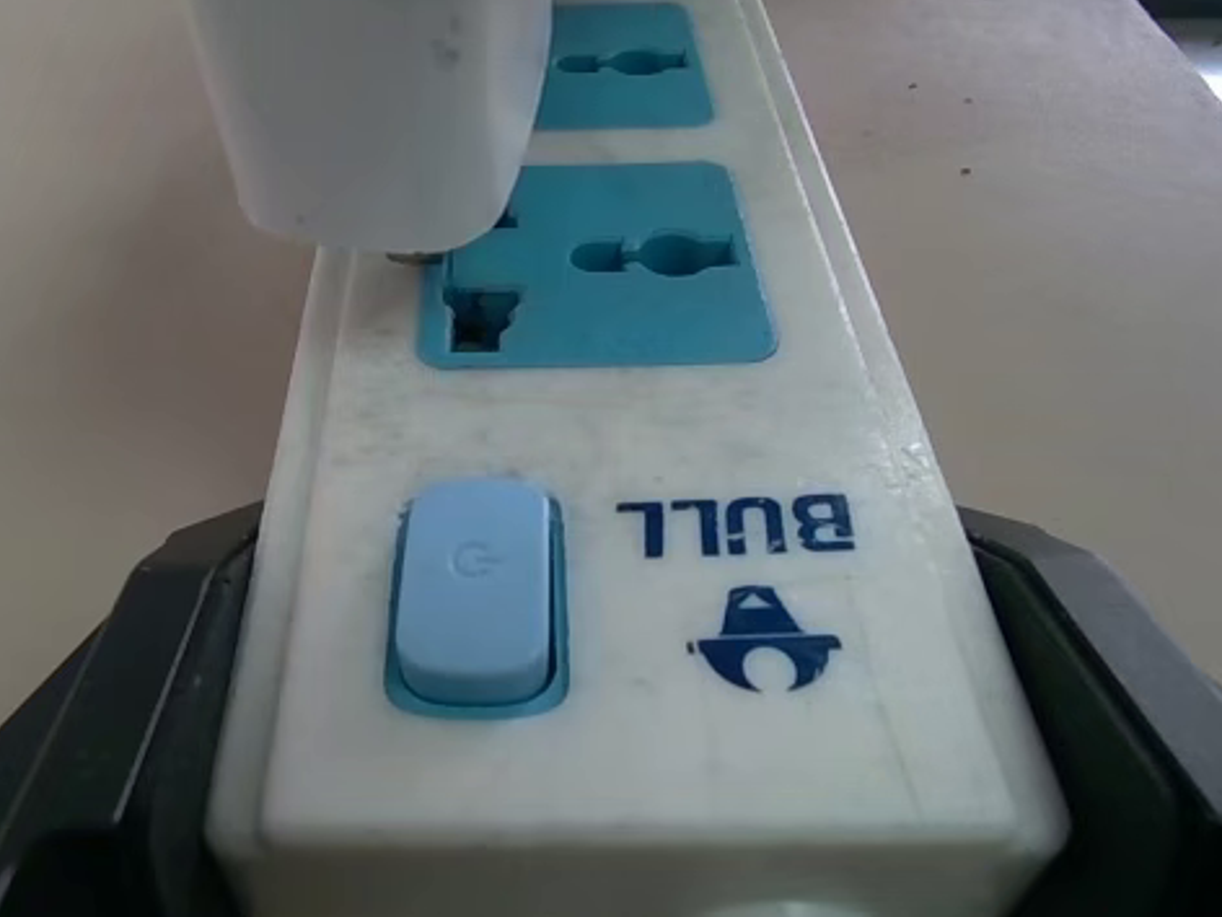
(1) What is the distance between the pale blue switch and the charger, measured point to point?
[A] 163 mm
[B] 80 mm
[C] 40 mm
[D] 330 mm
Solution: C
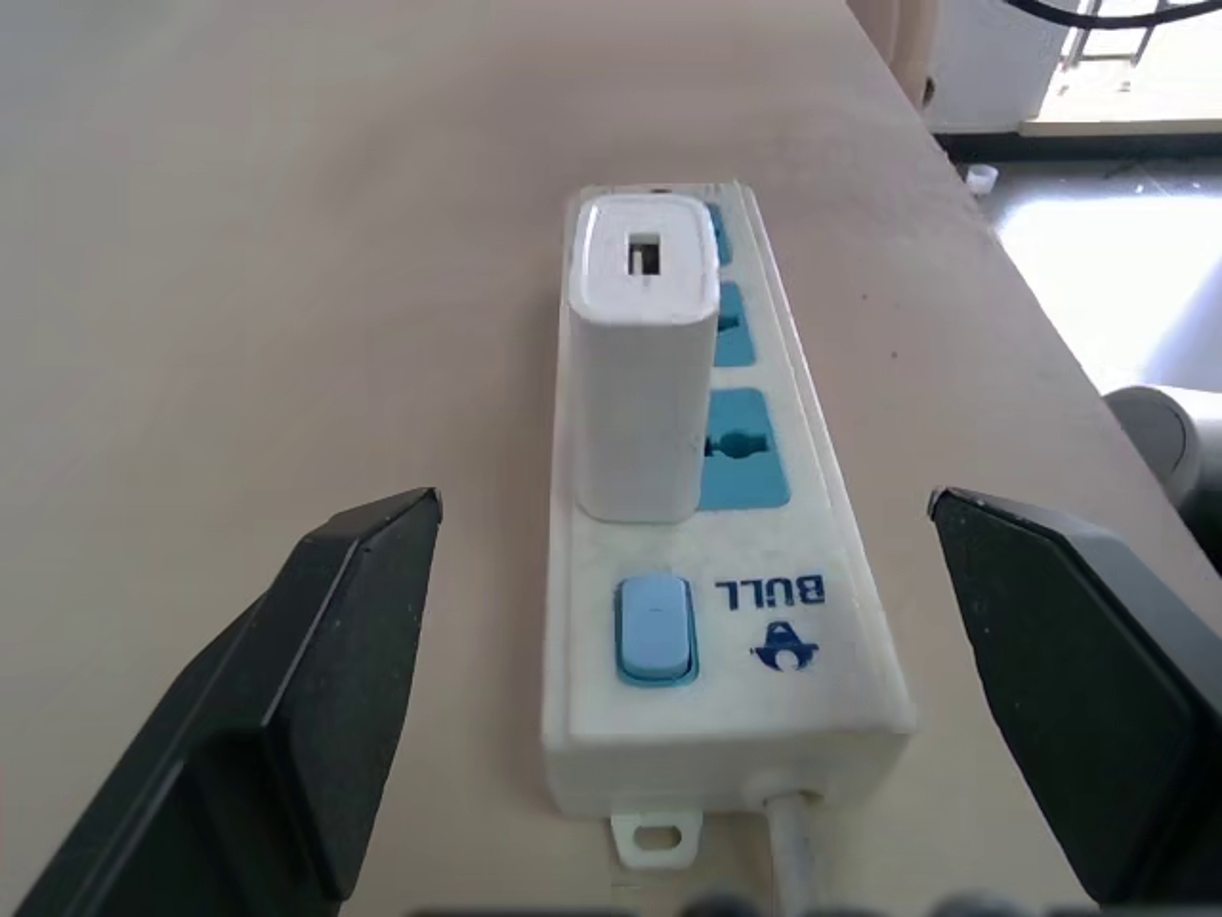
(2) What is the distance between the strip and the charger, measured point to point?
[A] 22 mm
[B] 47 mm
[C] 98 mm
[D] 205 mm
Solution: B
